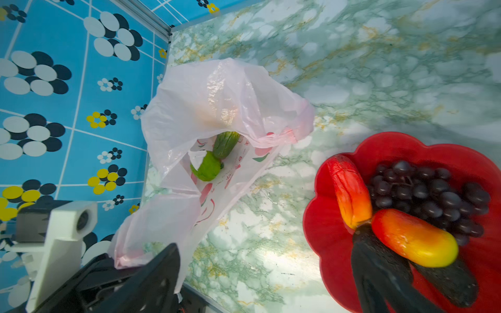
How far to go forward till I'm level with the bag near (x=214, y=97)?
Answer:
9.3 in
Could you estimate how far the red-yellow-green fruit near (x=420, y=241) is from the fingertips of the gripper?
Answer:
8.1 in
Where does the bag near (x=214, y=97) sit laterally compared with the fingertips?
Answer:
3.0 in to the left
